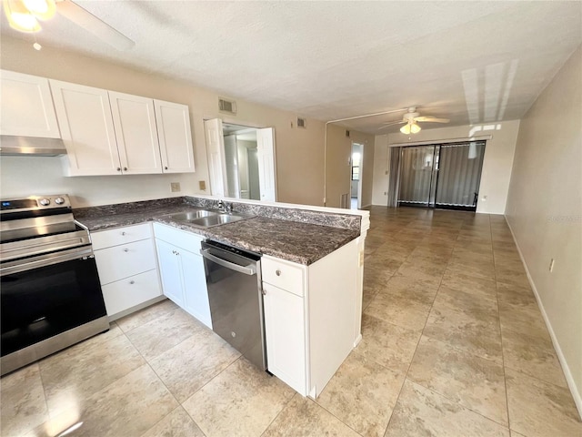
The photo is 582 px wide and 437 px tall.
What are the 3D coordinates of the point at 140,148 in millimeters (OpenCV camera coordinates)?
(-1517, -701, 2330)

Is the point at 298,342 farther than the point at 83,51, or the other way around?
the point at 83,51

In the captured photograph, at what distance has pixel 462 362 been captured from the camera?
1603 millimetres

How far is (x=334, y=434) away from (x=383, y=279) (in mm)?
1822

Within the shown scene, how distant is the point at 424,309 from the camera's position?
7.22ft

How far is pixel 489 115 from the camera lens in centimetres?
480

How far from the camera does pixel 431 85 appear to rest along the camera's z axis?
2.96m

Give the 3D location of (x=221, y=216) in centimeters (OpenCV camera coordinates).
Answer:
(-71, -2, 236)

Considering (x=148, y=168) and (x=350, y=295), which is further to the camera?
(x=148, y=168)

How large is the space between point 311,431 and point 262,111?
154 inches

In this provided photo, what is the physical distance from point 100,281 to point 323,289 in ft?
6.24

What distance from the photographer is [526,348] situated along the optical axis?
1.70 m

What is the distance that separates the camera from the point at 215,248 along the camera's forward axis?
1.58m

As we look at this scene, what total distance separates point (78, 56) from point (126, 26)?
0.84m

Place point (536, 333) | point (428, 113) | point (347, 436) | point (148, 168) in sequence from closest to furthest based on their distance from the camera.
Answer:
point (347, 436)
point (536, 333)
point (148, 168)
point (428, 113)

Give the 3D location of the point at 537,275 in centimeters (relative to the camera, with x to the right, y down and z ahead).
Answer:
(251, 58, 235)

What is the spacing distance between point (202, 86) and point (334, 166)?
3.54 m

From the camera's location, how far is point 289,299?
1.25m

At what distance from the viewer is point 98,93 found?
2.02 m

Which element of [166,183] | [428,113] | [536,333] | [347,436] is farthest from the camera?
[428,113]

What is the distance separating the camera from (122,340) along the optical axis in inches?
74.4

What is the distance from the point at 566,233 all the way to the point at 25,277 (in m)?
3.91

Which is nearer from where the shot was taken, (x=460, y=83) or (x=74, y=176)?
(x=74, y=176)
